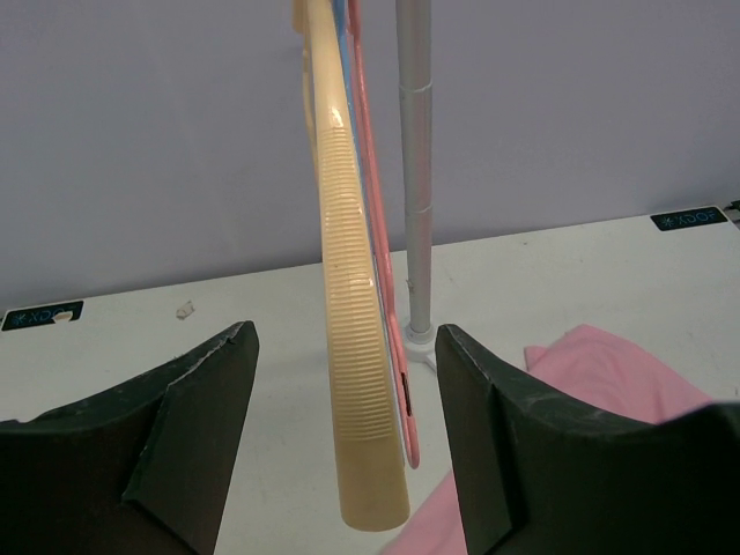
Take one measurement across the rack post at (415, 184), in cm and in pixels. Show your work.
Physical span ≈ 2.1 cm
Edges: (404, 184), (432, 184)
Span in pixels = 432 - 404 = 28 px
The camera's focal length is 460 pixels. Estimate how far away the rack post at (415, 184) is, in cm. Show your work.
Distance = focal length * physical span / span in pixels = 460 * 2.1 / 28 = 34.5 cm
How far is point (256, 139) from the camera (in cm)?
52.1
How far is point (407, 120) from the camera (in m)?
0.301
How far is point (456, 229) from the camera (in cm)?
68.3
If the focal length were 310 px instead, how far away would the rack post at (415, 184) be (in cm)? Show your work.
Distance = focal length * physical span / span in pixels = 310 * 2.1 / 28 = 23.2 cm
